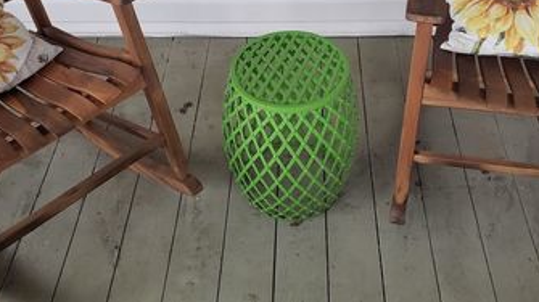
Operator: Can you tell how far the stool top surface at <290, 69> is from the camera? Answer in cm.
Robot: 212.4 cm.
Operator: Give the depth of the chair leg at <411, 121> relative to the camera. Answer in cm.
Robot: 199.3 cm.
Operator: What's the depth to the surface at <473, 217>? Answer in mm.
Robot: 2224 mm.
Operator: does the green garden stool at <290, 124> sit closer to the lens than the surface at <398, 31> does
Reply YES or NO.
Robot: YES.
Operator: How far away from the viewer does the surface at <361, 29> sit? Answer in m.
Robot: 2.878 m.
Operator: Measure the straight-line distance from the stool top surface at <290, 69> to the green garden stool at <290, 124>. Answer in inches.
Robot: 8.5 in.
